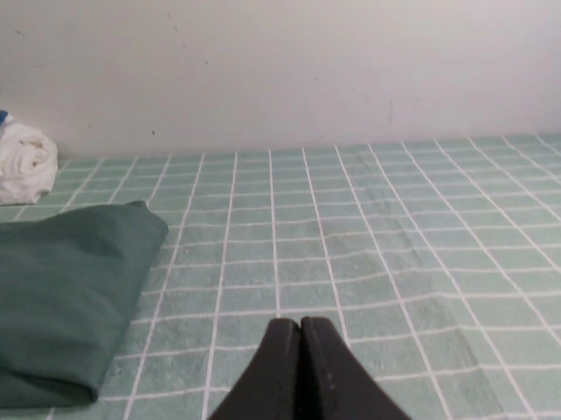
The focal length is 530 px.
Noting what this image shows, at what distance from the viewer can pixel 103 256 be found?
41.8 cm

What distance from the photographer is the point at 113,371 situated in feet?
1.182

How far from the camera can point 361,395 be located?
0.270ft

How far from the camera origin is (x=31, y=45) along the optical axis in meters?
0.708

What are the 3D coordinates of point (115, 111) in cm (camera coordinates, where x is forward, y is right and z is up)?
(75.4, -23.2, 13.9)

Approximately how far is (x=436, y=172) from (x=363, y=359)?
1.222 feet

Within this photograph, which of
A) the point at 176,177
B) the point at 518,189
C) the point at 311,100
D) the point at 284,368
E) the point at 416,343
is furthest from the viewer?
the point at 311,100

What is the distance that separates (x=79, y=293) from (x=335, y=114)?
1.619 feet

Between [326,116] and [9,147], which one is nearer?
[9,147]

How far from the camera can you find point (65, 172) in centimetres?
72.6

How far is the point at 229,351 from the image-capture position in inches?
14.65

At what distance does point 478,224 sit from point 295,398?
49.1cm

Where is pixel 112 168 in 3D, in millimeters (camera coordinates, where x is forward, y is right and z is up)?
(733, -231, 57)

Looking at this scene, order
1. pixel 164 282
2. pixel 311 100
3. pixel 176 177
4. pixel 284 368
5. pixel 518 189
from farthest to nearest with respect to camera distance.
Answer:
pixel 311 100, pixel 176 177, pixel 518 189, pixel 164 282, pixel 284 368

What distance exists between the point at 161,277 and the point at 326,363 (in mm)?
393

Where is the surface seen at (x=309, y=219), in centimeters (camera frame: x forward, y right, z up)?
(56.3, 3.1, -1.0)

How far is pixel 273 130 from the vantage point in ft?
2.541

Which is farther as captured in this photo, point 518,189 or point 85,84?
point 85,84

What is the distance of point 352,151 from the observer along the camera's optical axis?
755 mm

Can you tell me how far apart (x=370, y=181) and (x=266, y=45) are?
234 millimetres

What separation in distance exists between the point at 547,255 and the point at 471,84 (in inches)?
13.95

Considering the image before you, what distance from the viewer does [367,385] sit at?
85 millimetres
